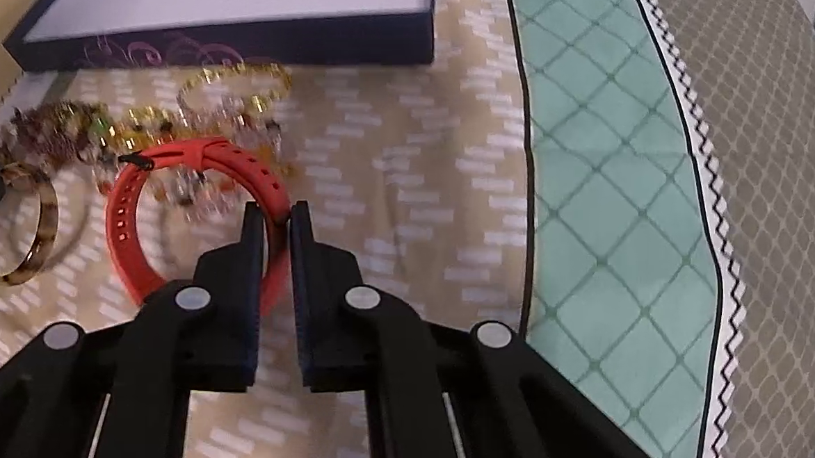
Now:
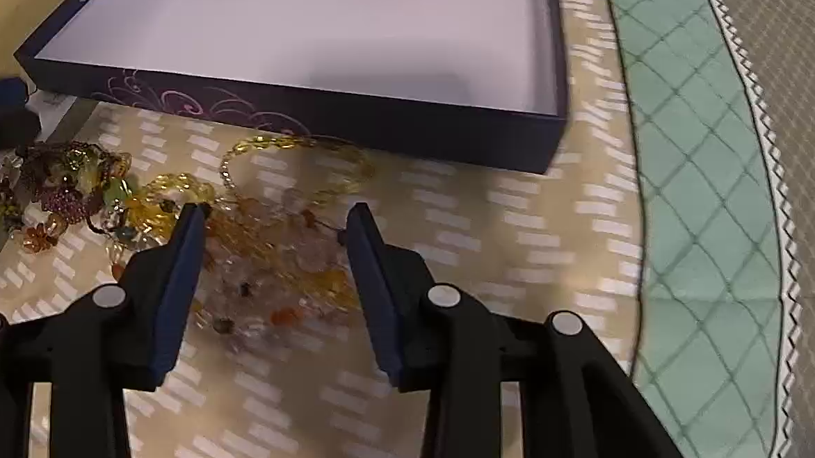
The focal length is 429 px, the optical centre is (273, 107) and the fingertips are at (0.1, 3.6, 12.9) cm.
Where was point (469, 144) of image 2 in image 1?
[366, 48]
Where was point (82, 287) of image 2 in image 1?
[74, 207]
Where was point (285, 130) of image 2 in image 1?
[224, 60]
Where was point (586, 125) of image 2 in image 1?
[469, 27]
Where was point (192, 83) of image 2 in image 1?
[152, 34]
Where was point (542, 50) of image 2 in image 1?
out of view
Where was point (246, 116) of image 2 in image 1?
[194, 55]
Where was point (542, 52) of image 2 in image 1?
out of view
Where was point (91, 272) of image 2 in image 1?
[81, 196]
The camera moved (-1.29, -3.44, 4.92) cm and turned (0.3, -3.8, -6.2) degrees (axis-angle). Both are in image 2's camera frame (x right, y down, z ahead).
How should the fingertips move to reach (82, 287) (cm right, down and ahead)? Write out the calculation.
Match in image 1: (74, 207)
Lens distortion: too large to triangulate
Estimated depth ≈ 15.8 cm
Right of the camera ≈ -8.1 cm
Down from the camera ≈ 7.7 cm
Offset = (right, down, depth) - fingertips = (-8.1, 7.7, 15.8) - (0.1, 3.6, 12.9) = (-8.2, 4.1, 2.9) cm
Between the fingers? no
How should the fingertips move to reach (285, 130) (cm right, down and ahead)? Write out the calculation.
Match in image 1: (224, 60)
Lens distortion: small
Corrected for the turn = (224, 60) rotated by (-0.3, 3.8, 6.2) degrees = (258, 59)
Disparity in y = 59 - 130 = -71 px
Pixels from centre = 59 - 107 = -48 px
Depth = (focal length * move down - pixels from centre * move ahead) / disparity = (429 * (-3.44) - (-48) * 4.92) / (-71) = (-1475.76 - (-236.16)) / (-71) = -1239.6 / (-71) = 17.5 cm
Right of the camera = (x - centre x) * depth / focal length = (285 - 273) * 17.5 / 429 = 0.5 cm
Down from the camera = (y - centre y) * depth / focal length = (130 - 107) * 17.5 / 429 = 0.9 cm
Offset = (right, down, depth) - fingertips = (0.5, 0.9, 17.5) - (0.1, 3.6, 12.9) = (0.4, -2.7, 4.6) cm
Between the fingers? no
